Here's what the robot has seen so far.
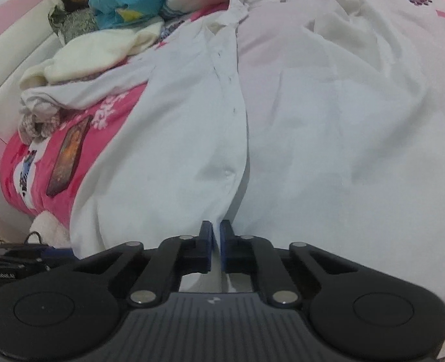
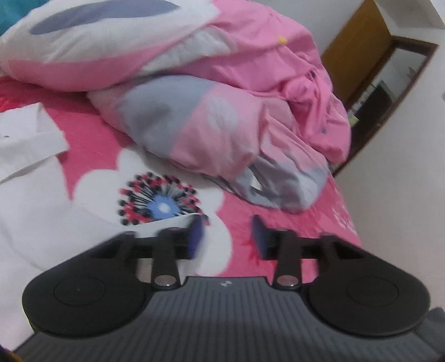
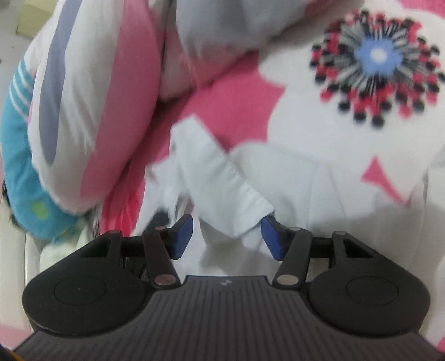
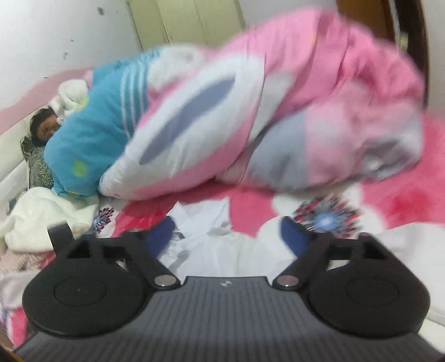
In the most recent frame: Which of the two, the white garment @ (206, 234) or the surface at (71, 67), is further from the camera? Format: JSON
{"estimate": "surface at (71, 67)"}

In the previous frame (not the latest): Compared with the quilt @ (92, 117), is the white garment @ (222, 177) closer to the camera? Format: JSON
{"estimate": true}

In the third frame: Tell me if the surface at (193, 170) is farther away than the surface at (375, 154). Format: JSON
{"estimate": true}

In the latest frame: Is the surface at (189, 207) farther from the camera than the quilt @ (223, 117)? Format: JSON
{"estimate": true}

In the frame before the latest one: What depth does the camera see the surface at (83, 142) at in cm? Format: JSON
{"estimate_cm": 23.6}

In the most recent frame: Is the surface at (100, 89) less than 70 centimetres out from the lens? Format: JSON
{"estimate": true}

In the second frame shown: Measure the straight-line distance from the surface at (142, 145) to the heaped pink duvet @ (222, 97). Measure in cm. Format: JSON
{"estimate_cm": 15.3}

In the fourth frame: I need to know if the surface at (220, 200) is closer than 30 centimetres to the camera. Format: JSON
{"estimate": false}

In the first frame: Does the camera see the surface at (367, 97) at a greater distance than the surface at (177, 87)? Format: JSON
{"estimate": false}

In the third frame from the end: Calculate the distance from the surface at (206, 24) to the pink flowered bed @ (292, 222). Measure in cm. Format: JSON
{"estimate_cm": 44.1}

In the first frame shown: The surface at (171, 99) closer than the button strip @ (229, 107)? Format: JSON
{"estimate": false}

